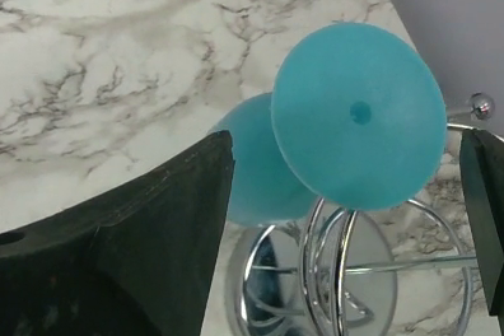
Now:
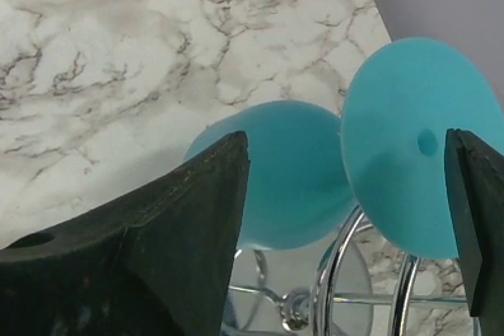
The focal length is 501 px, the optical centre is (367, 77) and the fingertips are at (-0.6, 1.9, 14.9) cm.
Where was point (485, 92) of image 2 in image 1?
[420, 67]
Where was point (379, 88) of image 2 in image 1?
[311, 68]
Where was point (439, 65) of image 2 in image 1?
[372, 45]
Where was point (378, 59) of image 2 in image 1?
[309, 43]
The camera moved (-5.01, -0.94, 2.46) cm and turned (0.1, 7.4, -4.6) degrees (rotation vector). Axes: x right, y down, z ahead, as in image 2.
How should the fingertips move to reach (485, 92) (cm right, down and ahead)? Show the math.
Same point in image 1: (420, 67)
Lens distortion: small
Without the rotation = (420, 67) rotated by (-0.1, -7.4, 4.6) degrees = (356, 70)
Parallax in x = 356 - 485 = -129 px
Pixels from centre = 356 - 367 = -11 px
Depth = (focal length · move right - pixels from centre · move ahead) / parallax = (501 · (-5.01) - (-11) · 2.46) / (-129) = (-2510.01 - (-27.06)) / (-129) = -2482.95 / (-129) = 19.2 cm
Right of the camera = (x - centre x) · depth / focal length = (485 - 367) · 19.2 / 501 = 4.5 cm
Down from the camera = (y - centre y) · depth / focal length = (92 - 77) · 19.2 / 501 = 0.6 cm
From the fingertips = (right, down, depth) - fingertips = (4.5, 0.6, 19.2) - (-0.6, 1.9, 14.9) = (5.1, -1.3, 4.3) cm
Between the fingers? no
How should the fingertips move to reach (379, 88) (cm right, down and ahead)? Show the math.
Same point in image 1: (311, 68)
Lens distortion: small
Without the rotation = (311, 68) rotated by (-0.1, -7.4, 4.6) degrees = (245, 61)
Parallax in x = 245 - 379 = -134 px
Pixels from centre = 245 - 367 = -122 px
Depth = (focal length · move right - pixels from centre · move ahead) / parallax = (501 · (-5.01) - (-122) · 2.46) / (-134) = (-2510.01 - (-300.12)) / (-134) = -2209.89 / (-134) = 16.5 cm
Right of the camera = (x - centre x) · depth / focal length = (379 - 367) · 16.5 / 501 = 0.4 cm
Down from the camera = (y - centre y) · depth / focal length = (88 - 77) · 16.5 / 501 = 0.4 cm
From the fingertips = (right, down, depth) - fingertips = (0.4, 0.4, 16.5) - (-0.6, 1.9, 14.9) = (1.0, -1.5, 1.6) cm
Between the fingers? no
